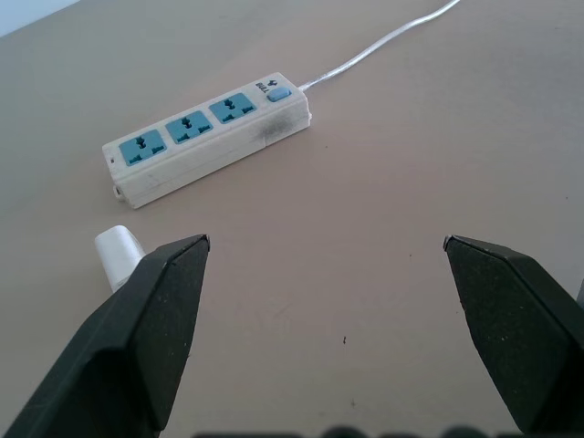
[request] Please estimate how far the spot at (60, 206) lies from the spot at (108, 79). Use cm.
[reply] 20 cm
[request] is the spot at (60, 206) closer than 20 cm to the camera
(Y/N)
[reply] N
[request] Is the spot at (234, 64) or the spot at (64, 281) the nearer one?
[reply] The spot at (64, 281)
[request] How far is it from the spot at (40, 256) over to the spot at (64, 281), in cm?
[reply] 4 cm
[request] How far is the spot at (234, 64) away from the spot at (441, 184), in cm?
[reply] 28 cm
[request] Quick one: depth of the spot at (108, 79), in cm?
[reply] 43 cm
